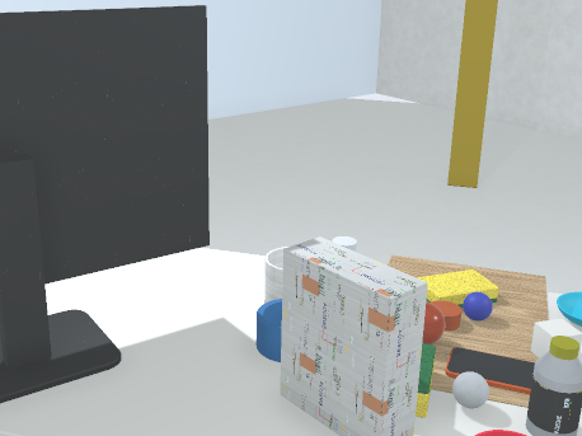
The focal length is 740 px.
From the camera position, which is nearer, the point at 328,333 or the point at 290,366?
the point at 328,333

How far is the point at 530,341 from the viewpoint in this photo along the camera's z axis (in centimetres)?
105.4

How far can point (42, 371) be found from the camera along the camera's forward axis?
93.1cm

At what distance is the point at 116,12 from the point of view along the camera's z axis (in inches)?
35.23

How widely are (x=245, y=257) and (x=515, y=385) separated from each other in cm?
53.1

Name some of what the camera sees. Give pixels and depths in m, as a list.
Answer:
- ball (477, 306): 1.081 m
- bottle (557, 393): 0.822 m
- sponge (458, 286): 1.151 m
- box (352, 343): 0.794 m

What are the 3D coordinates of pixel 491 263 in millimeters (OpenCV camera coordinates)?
(749, 171, 2781)

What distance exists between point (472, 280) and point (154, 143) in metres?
0.54

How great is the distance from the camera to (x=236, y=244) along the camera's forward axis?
2886 mm

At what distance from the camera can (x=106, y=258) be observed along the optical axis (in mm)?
994

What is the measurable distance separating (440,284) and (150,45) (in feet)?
1.87

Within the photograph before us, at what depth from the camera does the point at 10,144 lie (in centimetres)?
87.1

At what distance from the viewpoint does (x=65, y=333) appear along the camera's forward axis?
1.02 m

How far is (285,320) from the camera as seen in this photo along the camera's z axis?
0.88 m

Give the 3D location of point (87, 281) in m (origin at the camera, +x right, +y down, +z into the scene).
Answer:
(-0.332, 0.103, 1.194)

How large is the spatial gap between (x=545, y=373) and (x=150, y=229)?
53.7 cm
